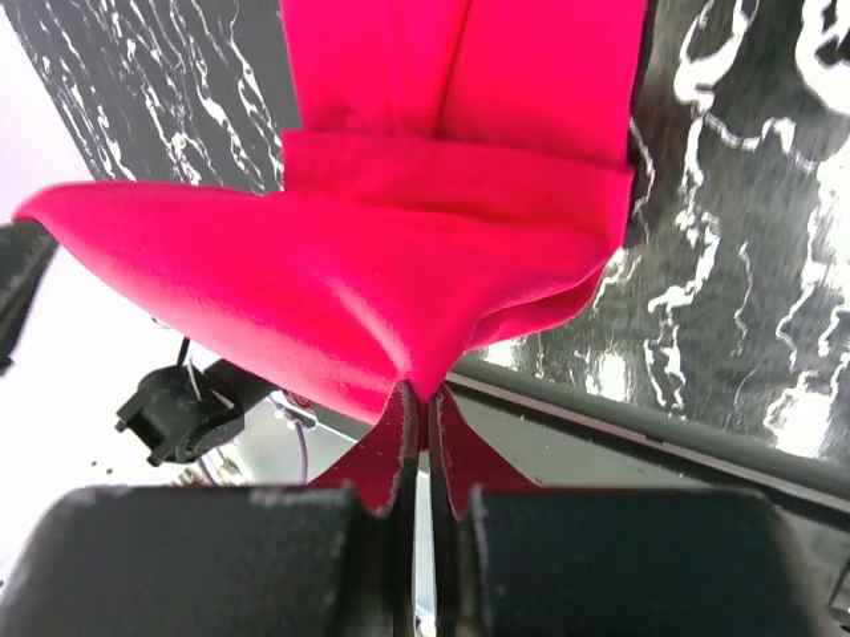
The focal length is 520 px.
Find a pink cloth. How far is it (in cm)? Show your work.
Pixel: (446, 222)
Endpoints: (20, 211), (627, 211)
Size in pixels = 627 − 20 = 607 px
Actual size ≈ 27.5 cm
Distance = focal length × actual size ÷ size in pixels = 520 × 27.5 ÷ 607 = 23.6 cm
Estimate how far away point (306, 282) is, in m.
0.172
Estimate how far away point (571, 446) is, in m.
0.356
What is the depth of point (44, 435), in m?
0.687
